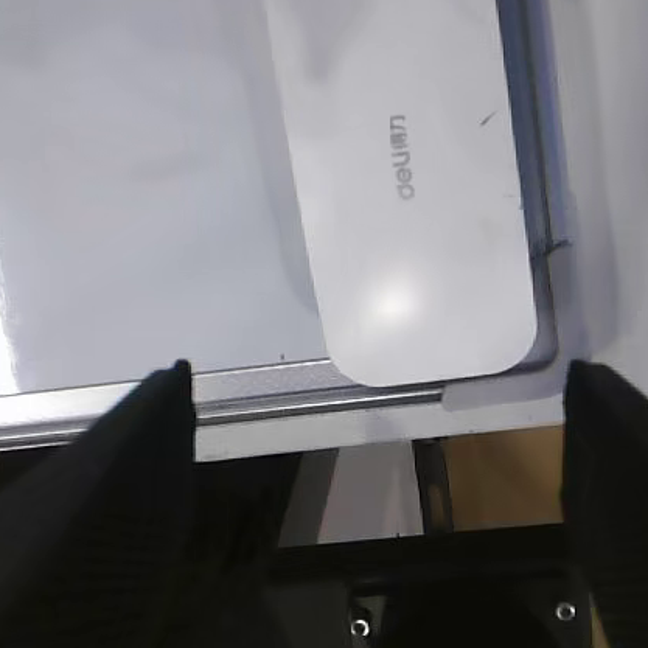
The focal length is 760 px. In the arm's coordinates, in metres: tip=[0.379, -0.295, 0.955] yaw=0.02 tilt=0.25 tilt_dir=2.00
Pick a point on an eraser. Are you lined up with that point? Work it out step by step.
Eraser: pixel (401, 145)
Where the gripper would land: (401, 281)
Error right in the picture ≈ 0.000 m
Error up in the picture ≈ 0.038 m
Picture right, in the arm's axes = (cos(yaw), sin(yaw)) = (cos(0.02), sin(0.02)) = (1.000, 0.020)
Picture up, in the arm's axes = (-sin(yaw), cos(yaw)) = (-0.020, 1.000)
Move = error right * picture right + error up * picture up = 0.000 * (1.000, 0.020) + 0.038 * (-0.020, 1.000) = (-0.001, 0.038) m
Target = tip + move = (0.379, -0.295) + (-0.001, 0.038) = (0.378, -0.257) m
Distance to move = sqrt((-0.001)^2 + 0.038^2) = 0.038 m
Lined up (within 0.02 m)? 0.038 >= 0.02, so no
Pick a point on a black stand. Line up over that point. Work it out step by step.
Black stand: pixel (425, 595)
Where the gripper would land: (401, 281)
Error right in the picture ≈ 0.008 m
Error up in the picture ≈ -0.122 m
Picture right, in the arm's axes = (cos(yaw), sin(yaw)) = (cos(0.02), sin(0.02)) = (1.000, 0.020)
Picture up, in the arm's axes = (-sin(yaw), cos(yaw)) = (-0.020, 1.000)
Move = error right * picture right + error up * picture up = 0.008 * (1.000, 0.020) + (-0.122) * (-0.020, 1.000) = (0.010, -0.122) m
Target = tip + move = (0.379, -0.295) + (0.010, -0.122) = (0.389, -0.417) m
Distance to move = sqrt(0.010^2 + (-0.122)^2) = 0.122 m
Lined up already (within 0.02 m)? 0.122 >= 0.02, so no
